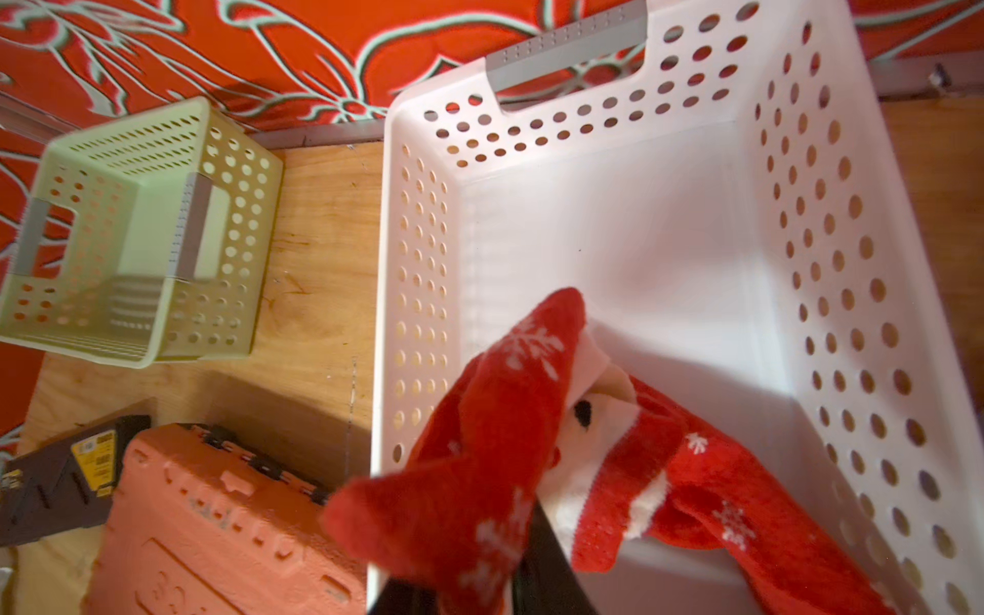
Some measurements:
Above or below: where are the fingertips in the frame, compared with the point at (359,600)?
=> In the frame, the fingertips are above the point at (359,600).
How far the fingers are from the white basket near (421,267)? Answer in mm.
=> roughly 145 millimeters
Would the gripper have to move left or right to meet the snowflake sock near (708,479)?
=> Should be right.
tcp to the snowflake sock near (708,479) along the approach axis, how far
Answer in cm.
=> I'd say 4.0 centimeters.
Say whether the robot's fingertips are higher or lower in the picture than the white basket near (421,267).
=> In the picture, the robot's fingertips appear lower than the white basket near (421,267).
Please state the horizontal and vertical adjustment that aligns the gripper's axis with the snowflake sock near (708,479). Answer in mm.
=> Move 98 millimeters to the right and 45 millimeters down.
